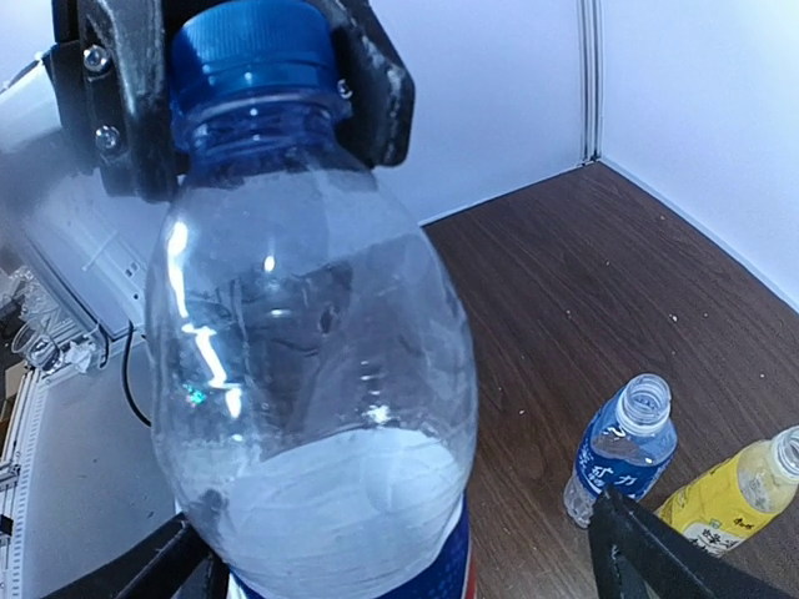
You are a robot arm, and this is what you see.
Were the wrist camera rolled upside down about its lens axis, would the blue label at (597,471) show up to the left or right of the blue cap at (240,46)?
Left
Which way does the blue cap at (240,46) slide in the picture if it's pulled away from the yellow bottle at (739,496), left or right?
Left
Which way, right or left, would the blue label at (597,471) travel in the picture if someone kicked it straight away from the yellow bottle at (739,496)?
Left
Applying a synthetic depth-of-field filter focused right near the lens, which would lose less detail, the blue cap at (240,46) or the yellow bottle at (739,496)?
The blue cap
